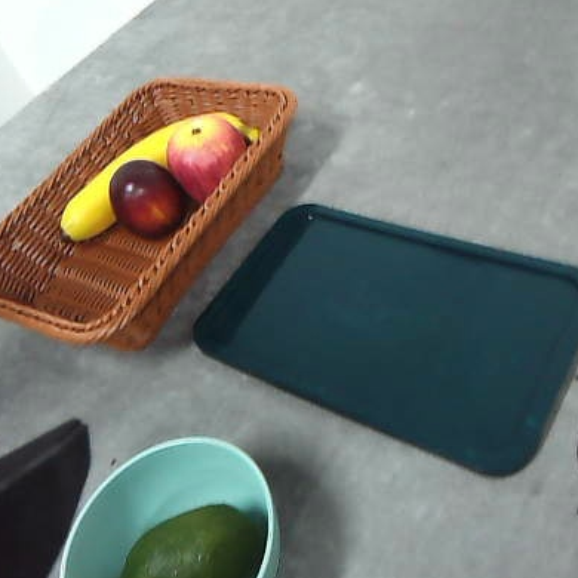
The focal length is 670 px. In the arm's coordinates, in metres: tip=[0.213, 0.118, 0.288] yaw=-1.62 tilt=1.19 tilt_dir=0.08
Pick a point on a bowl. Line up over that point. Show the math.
Bowl: at (178, 476)
Where the gripper would land: below the picture
Error right in the picture ≈ -0.166 m
Error up in the picture ≈ 0.137 m
Picture right, in the arm's axes = (cos(yaw), sin(yaw)) = (cos(-1.62), sin(-1.62)) = (-0.049, -0.999)
Picture up, in the arm's axes = (-sin(yaw), cos(yaw)) = (0.999, -0.049)
Move = error right × picture right + error up × picture up = -0.166 × (-0.049, -0.999) + 0.137 × (0.999, -0.049) = (0.145, 0.159) m
Target = tip + move = (0.213, 0.118) + (0.145, 0.159) = (0.358, 0.277) m
Distance to move = √(0.145² + 0.159²) = 0.215 m
Lined up before the move (within 0.02 m)? 0.215 ≥ 0.02, so no
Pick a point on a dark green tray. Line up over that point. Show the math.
Dark green tray: at (437, 340)
Where the gripper would land: below the picture
Error right in the picture ≈ -0.003 m
Error up in the picture ≈ 0.227 m
Picture right, in the arm's axes = (cos(yaw), sin(yaw)) = (cos(-1.62), sin(-1.62)) = (-0.049, -0.999)
Picture up, in the arm's axes = (-sin(yaw), cos(yaw)) = (0.999, -0.049)
Move = error right × picture right + error up × picture up = -0.003 × (-0.049, -0.999) + 0.227 × (0.999, -0.049) = (0.227, -0.008) m
Target = tip + move = (0.213, 0.118) + (0.227, -0.008) = (0.440, 0.110) m
Distance to move = √(0.227² + (-0.008)²) = 0.227 m
Lined up before the move (within 0.02 m)? 0.227 ≥ 0.02, so no
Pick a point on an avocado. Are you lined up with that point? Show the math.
Avocado: at (191, 568)
Where the gripper would land: below the picture
Error right in the picture ≈ -0.141 m
Error up in the picture ≈ 0.074 m
Picture right, in the arm's axes = (cos(yaw), sin(yaw)) = (cos(-1.62), sin(-1.62)) = (-0.049, -0.999)
Picture up, in the arm's axes = (-sin(yaw), cos(yaw)) = (0.999, -0.049)
Move = error right × picture right + error up × picture up = -0.141 × (-0.049, -0.999) + 0.074 × (0.999, -0.049) = (0.081, 0.137) m
Target = tip + move = (0.213, 0.118) + (0.081, 0.137) = (0.294, 0.255) m
Distance to move = √(0.081² + 0.137²) = 0.159 m
Lined up (within 0.02 m)? 0.159 ≥ 0.02, so no
